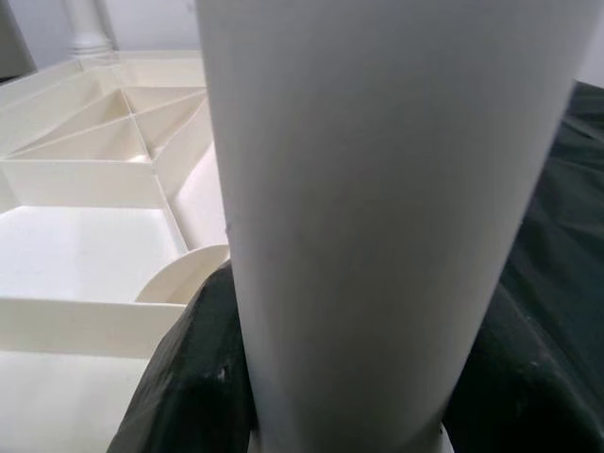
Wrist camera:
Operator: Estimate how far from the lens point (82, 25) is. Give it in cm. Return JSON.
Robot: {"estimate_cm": 49.5}
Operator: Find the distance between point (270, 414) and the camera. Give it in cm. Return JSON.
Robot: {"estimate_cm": 6.2}
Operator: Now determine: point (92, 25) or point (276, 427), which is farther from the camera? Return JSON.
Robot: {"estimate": "point (92, 25)"}
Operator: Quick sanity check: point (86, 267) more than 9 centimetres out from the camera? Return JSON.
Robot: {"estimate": true}
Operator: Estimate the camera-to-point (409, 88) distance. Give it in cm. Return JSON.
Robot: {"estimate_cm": 4.6}
